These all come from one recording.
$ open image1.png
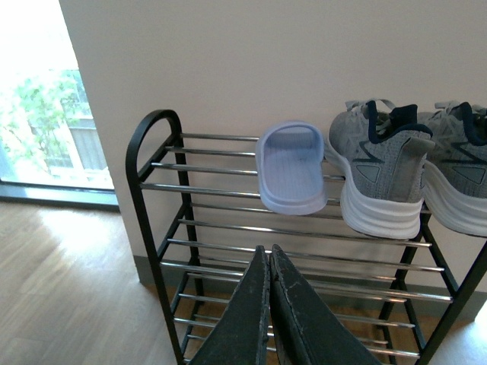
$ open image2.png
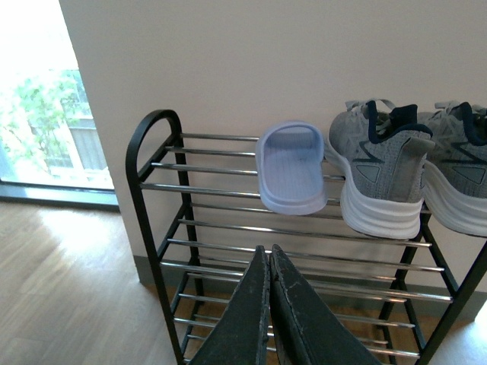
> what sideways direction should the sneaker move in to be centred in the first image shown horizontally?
left
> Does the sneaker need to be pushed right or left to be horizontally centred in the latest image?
left
